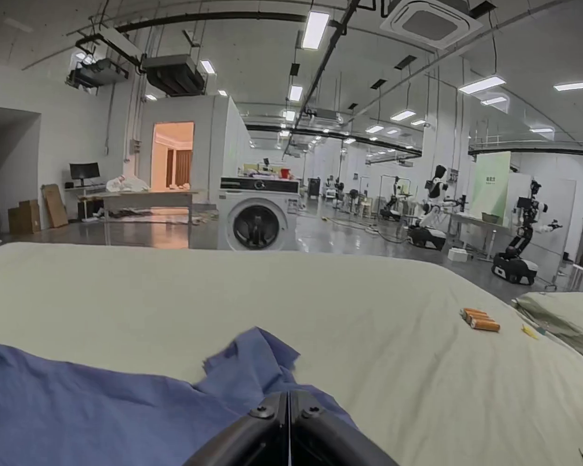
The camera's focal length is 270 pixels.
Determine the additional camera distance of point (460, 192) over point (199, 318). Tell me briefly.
Around 587 cm, I think.
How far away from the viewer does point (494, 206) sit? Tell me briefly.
Around 412 cm.
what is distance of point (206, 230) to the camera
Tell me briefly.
Looks like 463 cm.
